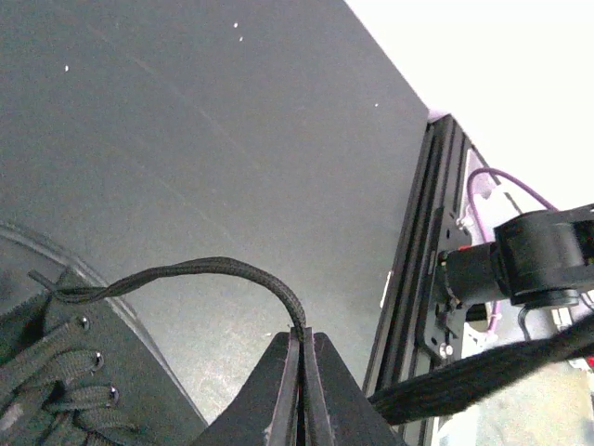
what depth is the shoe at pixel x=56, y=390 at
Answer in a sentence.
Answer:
The shoe at pixel x=56, y=390 sits 0.137 m from the camera.
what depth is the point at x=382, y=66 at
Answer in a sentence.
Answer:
The point at x=382, y=66 sits 0.498 m from the camera.
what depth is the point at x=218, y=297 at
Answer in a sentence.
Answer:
The point at x=218, y=297 sits 0.241 m from the camera.
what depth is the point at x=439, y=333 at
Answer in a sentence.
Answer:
The point at x=439, y=333 sits 0.371 m from the camera.
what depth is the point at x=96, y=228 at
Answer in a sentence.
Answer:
The point at x=96, y=228 sits 0.204 m from the camera.
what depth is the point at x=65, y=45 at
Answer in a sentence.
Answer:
The point at x=65, y=45 sits 0.222 m from the camera.
